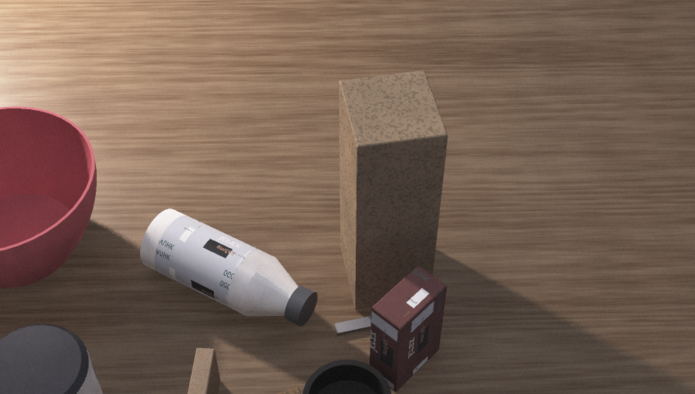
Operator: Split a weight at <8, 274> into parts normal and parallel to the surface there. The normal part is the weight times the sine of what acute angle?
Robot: roughly 19°
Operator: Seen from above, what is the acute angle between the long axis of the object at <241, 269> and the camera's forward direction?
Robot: roughly 60°
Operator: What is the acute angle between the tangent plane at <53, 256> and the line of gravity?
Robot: roughly 20°
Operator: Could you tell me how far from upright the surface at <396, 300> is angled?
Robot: roughly 90°
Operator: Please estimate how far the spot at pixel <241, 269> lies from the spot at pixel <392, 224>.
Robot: roughly 130mm
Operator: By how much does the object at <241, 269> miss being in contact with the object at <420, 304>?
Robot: roughly 63mm
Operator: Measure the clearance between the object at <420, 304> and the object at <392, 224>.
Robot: roughly 29mm
